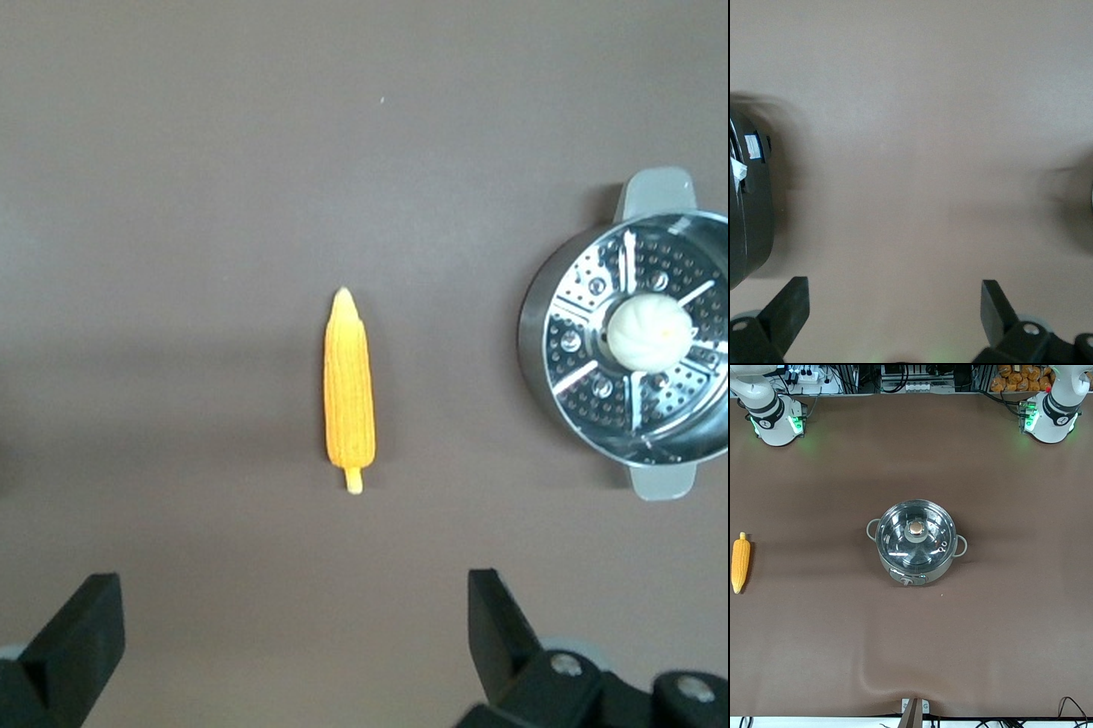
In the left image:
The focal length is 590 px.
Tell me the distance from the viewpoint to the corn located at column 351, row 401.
Approximately 57.9 cm.
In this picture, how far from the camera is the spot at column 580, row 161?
Approximately 59.0 cm.
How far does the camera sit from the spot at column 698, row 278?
Approximately 60.6 cm.
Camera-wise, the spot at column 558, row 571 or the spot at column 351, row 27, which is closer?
The spot at column 351, row 27.
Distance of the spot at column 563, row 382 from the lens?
Approximately 62.3 cm.
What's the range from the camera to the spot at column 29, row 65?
Approximately 55.7 cm.
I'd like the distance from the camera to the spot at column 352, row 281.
Approximately 59.9 cm.
